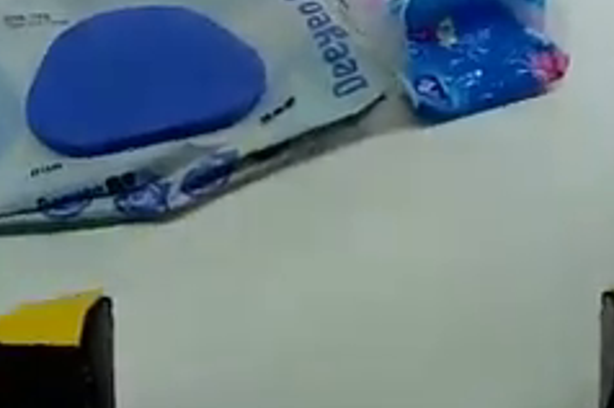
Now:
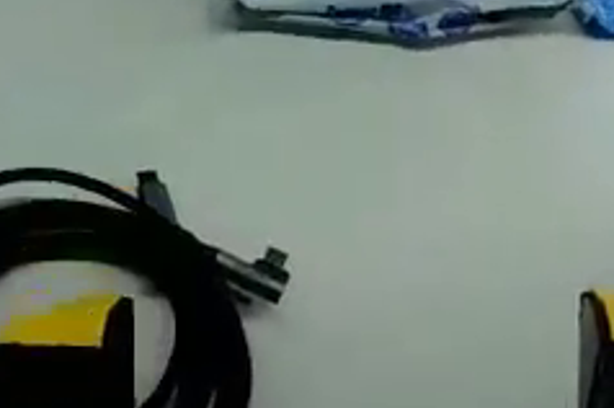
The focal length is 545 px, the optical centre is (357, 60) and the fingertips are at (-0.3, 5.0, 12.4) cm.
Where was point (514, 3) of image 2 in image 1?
[290, 130]
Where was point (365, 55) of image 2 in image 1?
[99, 244]
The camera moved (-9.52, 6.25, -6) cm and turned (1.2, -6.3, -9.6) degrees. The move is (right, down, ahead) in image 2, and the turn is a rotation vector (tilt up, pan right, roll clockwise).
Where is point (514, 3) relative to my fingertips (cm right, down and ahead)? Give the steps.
Match in image 1: (290, 130)
Lens distortion: small
With the camera's turn undone = (290, 130) rotated by (-1.2, 6.3, 9.6) degrees = (338, 134)
Disparity in x = 338 − 514 = -176 px
Pixels from centre = 338 − 357 = -19 px
Depth = (focal length × move right − pixels from centre × move ahead) ÷ disparity = (545 × (-9.52) − (-19) × (-6)) ÷ (-176) = (-5188.4 − 114) ÷ (-176) = -5302.4 ÷ (-176) = 30.1 cm
Right of the camera ≈ 8.9 cm
Down from the camera ≈ -3.2 cm
From the fingertips = (right, down, depth) − fingertips = (8.9, -3.2, 30.1) − (-0.3, 5.0, 12.4) = (9.2, -8.2, 17.7) cm
Between the fingers? no
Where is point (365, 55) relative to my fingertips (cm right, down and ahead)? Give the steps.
Match in image 1: (99, 244)
Lens distortion: too large to triangulate
Depth by eye ≈ 25.6 cm
Right of the camera = (x − centre x) × depth ÷ focal length = (365 − 357) × 25.6 ÷ 545 = 0.4 cm
Down from the camera = (y − centre y) × depth ÷ focal length = (55 − 60) × 25.6 ÷ 545 = -0.2 cm
From the fingertips = (right, down, depth) − fingertips = (0.4, -0.2, 25.6) − (-0.3, 5.0, 12.4) = (0.7, -5.2, 13.2) cm
Between the fingers? no
